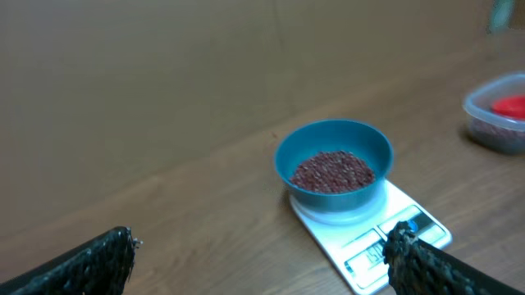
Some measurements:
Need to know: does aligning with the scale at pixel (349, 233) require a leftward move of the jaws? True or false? False.
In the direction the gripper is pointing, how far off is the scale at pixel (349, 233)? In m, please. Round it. 0.21 m.
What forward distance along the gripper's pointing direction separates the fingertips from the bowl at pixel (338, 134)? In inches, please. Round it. 14 in.
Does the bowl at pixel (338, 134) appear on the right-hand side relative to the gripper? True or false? True.
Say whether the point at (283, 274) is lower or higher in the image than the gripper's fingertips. Lower.
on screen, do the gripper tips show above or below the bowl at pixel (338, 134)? Below.
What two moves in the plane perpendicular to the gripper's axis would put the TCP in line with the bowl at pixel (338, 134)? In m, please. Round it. Right: 0.13 m / down: 0.11 m.
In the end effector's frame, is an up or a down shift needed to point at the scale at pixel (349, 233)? Down.
